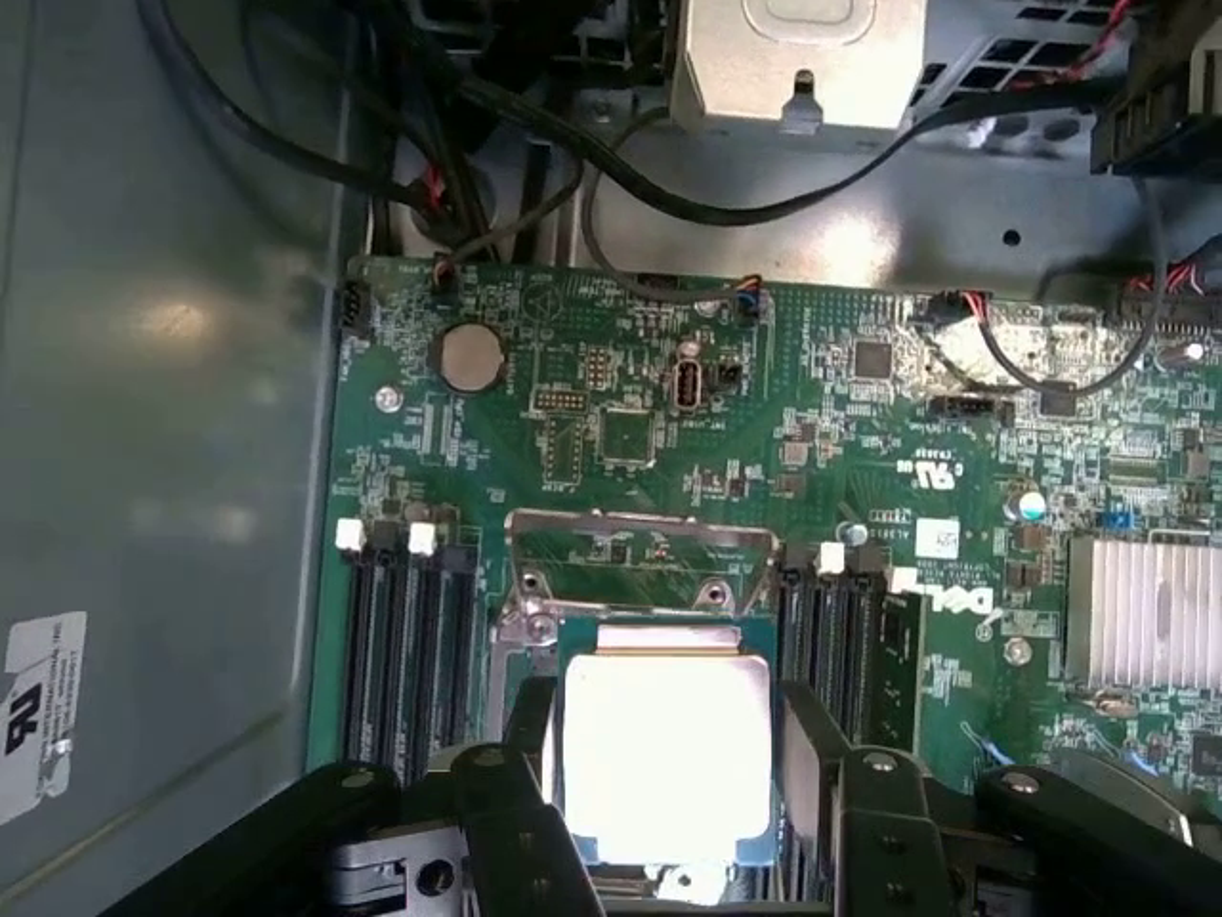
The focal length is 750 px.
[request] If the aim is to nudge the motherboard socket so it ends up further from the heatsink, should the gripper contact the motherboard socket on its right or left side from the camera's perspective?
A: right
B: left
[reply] A: right
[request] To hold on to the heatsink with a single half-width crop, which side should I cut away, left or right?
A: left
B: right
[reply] A: left
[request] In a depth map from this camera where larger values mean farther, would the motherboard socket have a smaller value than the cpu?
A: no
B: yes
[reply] A: no
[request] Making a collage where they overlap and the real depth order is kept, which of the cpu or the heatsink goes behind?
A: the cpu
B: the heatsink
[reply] B: the heatsink
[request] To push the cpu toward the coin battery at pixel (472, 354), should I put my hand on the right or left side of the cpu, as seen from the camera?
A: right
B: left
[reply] A: right
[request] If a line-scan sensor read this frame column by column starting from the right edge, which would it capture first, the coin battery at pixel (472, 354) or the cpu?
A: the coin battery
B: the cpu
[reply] B: the cpu
